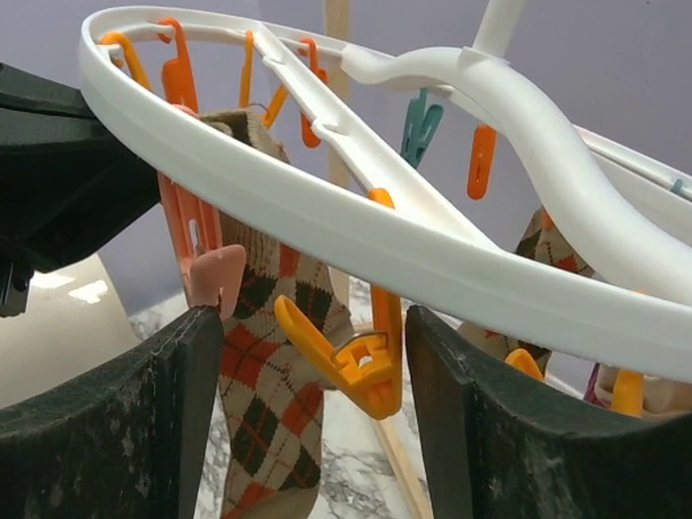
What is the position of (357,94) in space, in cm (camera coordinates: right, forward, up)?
(1.6, 77.2, 24.8)

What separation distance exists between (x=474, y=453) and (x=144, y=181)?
158mm

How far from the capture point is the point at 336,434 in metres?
0.636

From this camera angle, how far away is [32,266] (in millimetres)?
193

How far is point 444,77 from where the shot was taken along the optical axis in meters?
0.246

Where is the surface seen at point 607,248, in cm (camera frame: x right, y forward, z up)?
(7.6, 15.1, 0.3)

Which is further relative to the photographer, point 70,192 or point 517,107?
point 517,107

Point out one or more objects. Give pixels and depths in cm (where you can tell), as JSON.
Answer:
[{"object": "hanger", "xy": [300, 221]}, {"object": "orange clip", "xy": [353, 358], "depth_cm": 14.6}]

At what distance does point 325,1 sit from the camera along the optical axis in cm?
49.3

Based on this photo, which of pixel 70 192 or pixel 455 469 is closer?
pixel 455 469

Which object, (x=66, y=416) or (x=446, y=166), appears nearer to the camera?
(x=66, y=416)

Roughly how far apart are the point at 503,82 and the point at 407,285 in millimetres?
143

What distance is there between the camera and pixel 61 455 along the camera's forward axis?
61mm

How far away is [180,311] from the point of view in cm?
83.2

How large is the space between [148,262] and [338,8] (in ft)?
1.802

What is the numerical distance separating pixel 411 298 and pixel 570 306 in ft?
0.106

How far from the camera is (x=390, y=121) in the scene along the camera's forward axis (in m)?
0.749

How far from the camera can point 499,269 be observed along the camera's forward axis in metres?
0.106
